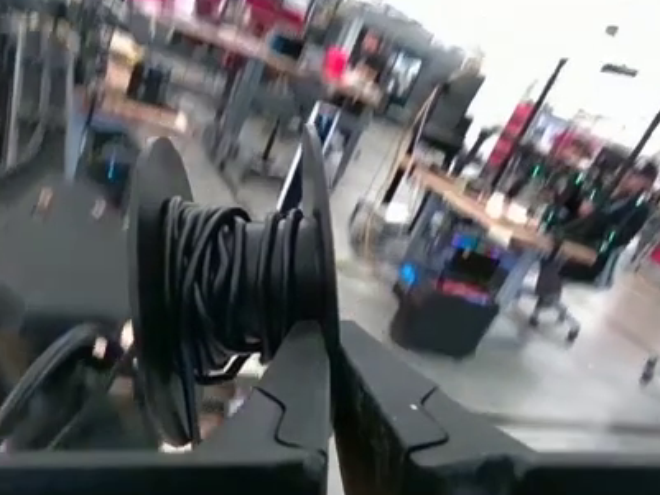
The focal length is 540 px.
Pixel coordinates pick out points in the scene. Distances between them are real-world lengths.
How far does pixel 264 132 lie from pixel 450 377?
305.0 centimetres

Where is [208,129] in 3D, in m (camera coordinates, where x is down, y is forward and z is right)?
(-1.047, 4.610, -1.085)

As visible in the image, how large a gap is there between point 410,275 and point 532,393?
1.005 meters

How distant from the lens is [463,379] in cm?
296.8

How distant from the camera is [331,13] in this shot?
15.288 feet

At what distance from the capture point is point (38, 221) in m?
0.234

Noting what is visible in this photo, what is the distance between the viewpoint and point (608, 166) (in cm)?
353.7

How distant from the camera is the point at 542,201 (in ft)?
11.735

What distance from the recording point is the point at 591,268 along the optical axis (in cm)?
349.1

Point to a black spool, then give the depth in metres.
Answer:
[227, 286], 0.115 metres

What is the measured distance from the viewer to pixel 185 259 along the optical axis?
115 millimetres

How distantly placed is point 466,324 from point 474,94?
177.6cm

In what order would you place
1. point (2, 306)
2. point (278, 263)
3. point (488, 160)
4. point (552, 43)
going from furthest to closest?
point (552, 43)
point (488, 160)
point (2, 306)
point (278, 263)

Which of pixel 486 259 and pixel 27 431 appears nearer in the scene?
pixel 27 431

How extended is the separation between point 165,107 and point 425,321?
176.4 cm

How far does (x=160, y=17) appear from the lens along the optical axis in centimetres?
394.2

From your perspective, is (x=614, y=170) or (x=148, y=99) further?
(x=614, y=170)

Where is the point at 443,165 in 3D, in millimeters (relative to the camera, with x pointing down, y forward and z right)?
(-585, 3883, 792)
